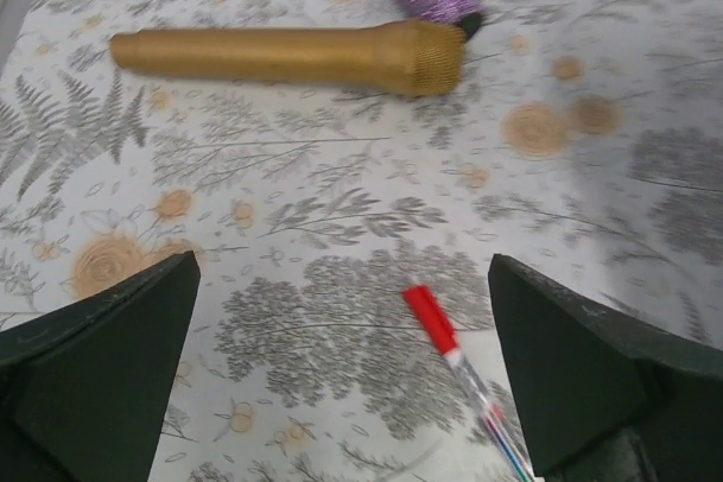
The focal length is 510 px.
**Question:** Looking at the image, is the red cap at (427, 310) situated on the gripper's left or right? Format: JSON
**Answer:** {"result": "right"}

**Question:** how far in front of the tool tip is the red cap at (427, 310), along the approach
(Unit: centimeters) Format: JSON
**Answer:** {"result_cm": 5.2}

